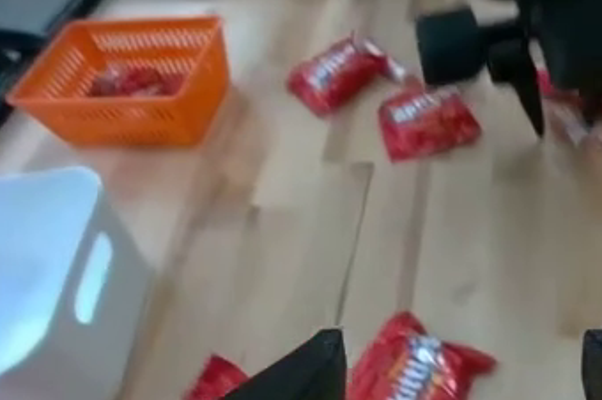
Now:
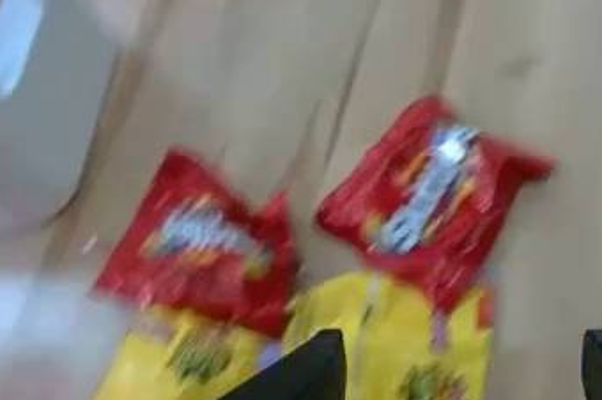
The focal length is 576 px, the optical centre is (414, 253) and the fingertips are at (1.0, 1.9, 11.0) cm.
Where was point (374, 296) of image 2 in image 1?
out of view
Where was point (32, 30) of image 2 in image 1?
[103, 272]
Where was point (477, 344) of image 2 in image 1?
out of view
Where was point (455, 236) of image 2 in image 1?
out of view
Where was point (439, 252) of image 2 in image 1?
out of view
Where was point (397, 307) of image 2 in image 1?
out of view
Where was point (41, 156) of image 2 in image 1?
[93, 365]
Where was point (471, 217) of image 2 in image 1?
out of view
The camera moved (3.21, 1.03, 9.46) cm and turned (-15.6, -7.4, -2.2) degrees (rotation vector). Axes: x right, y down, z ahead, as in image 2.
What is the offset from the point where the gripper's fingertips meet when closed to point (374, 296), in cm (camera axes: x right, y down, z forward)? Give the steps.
Same point in image 1: out of view, so can't triangulate
Depth by eye ≈ 21.7 cm
Right of the camera = (x - centre x) · depth / focal length = (374 - 414) · 21.7 / 576 = -1.5 cm
Down from the camera = (y - centre y) · depth / focal length = (296 - 253) · 21.7 / 576 = 1.6 cm
Offset = (right, down, depth) - fingertips = (-1.5, 1.6, 21.7) - (1.0, 1.9, 11.0) = (-2.5, -0.3, 10.7) cm
Would the fingertips close on that exact spot? no
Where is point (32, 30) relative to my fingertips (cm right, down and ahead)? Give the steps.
Same point in image 1: (103, 272)
Lens distortion: small
With the camera's turn undone = (103, 272) rotated by (15.6, 7.4, 2.2) degrees = (188, 105)
Parallax in x = 188 - 32 = 156 px
Pixels from centre = 188 - 414 = -226 px
Depth = (focal length · move right - pixels from centre · move ahead) / parallax = (576 · 3.21 - (-226) · 9.46) / 156 = (1848.96 - (-2137.96)) / 156 = 3986.92 / 156 = 25.6 cm
Right of the camera ≈ -17.2 cm
Down from the camera ≈ -10.0 cm
Offset = (right, down, depth) - fingertips = (-17.2, -10.0, 25.6) - (1.0, 1.9, 11.0) = (-18.2, -11.9, 14.6) cm
Would the fingertips close on that exact spot? no
